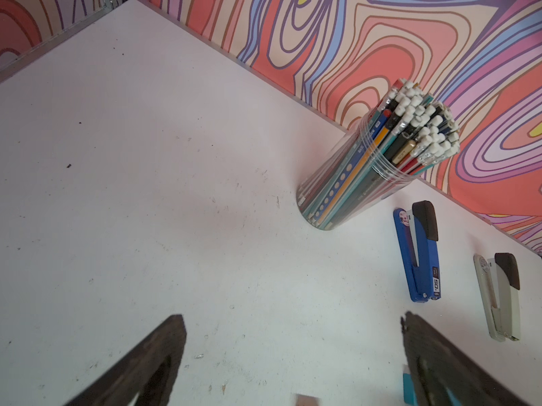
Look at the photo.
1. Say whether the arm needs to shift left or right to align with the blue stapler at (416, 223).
right
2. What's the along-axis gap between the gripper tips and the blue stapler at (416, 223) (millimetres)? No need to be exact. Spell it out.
two hundred fifty-eight millimetres
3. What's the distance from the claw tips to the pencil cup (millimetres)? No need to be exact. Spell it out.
one hundred seventy-seven millimetres
